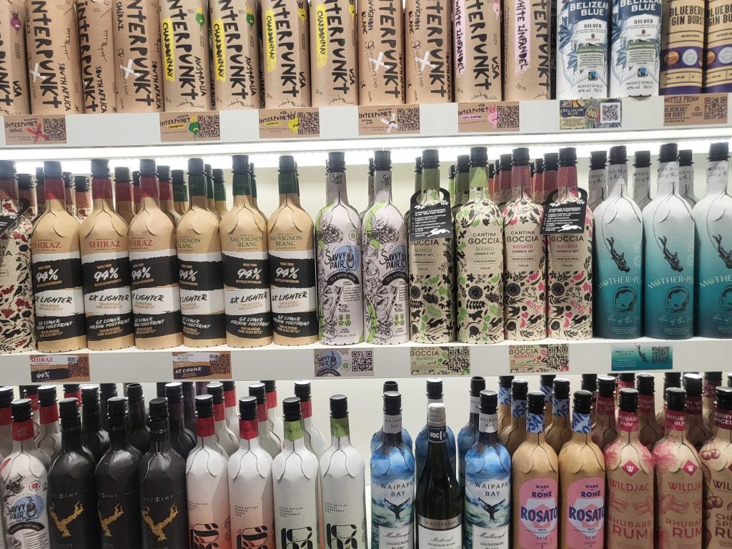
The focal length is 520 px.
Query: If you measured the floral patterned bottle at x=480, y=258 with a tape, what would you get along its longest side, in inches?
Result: I'd guess 12.2 in.
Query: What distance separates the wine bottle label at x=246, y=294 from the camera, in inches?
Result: I'd estimate 32.8 in.
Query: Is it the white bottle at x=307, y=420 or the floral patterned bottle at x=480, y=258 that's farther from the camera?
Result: The white bottle is the farther one.
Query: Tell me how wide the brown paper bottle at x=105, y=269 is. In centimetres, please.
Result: 7.4 cm or so.
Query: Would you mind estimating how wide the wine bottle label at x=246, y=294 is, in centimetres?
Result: I'd estimate 7.2 cm.
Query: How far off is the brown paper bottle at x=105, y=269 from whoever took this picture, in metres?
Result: The depth is 0.840 m.
